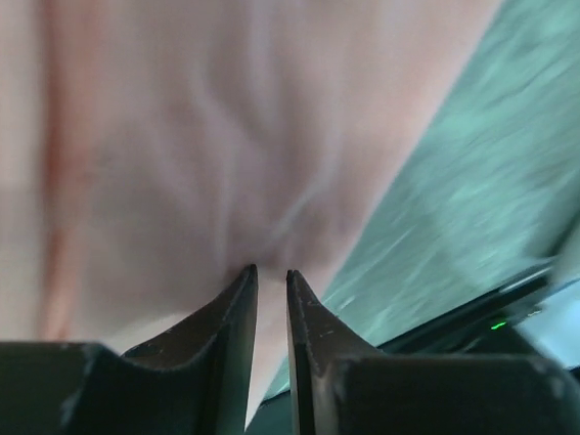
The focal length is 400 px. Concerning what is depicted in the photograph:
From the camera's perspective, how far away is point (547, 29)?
152 millimetres

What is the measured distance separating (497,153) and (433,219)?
0.141 ft

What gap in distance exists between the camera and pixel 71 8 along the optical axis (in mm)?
77

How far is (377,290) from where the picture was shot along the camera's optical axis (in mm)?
222

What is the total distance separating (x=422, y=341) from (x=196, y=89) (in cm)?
27.5

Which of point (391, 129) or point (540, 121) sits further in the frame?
point (540, 121)

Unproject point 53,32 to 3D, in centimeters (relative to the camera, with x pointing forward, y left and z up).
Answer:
(7.8, 4.6, 3.6)

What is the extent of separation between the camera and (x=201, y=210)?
123 mm

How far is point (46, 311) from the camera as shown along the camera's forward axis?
0.385 feet

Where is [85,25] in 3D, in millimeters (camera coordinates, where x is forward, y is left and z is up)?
(80, 41, 38)

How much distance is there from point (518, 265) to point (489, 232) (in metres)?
0.100

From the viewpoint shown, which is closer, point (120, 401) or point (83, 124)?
point (120, 401)

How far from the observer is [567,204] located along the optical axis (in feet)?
0.941

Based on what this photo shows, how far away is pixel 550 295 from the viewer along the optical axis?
42.5cm

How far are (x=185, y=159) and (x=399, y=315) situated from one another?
0.656 feet

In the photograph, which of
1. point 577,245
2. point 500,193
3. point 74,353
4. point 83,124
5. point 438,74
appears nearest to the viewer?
point 74,353

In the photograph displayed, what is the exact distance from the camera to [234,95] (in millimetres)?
107

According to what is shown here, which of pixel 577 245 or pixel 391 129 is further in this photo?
pixel 577 245

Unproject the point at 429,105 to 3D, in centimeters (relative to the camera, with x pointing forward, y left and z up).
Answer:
(14.6, -5.0, 4.0)

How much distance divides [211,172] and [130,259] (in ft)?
0.120

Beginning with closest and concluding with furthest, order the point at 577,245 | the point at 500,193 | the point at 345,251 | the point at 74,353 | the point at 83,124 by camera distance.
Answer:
the point at 74,353 → the point at 83,124 → the point at 345,251 → the point at 500,193 → the point at 577,245

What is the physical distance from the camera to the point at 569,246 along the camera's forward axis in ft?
1.079
